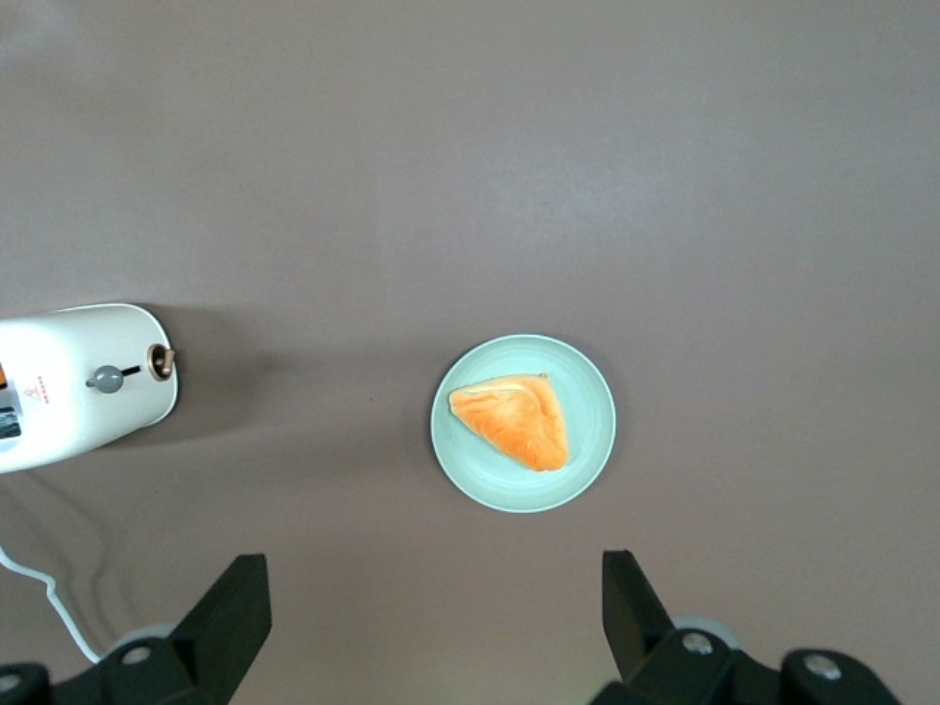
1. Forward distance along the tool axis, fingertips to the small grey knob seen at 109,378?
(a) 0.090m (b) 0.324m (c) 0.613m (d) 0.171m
b
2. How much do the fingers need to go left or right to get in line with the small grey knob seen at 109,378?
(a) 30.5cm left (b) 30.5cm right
a
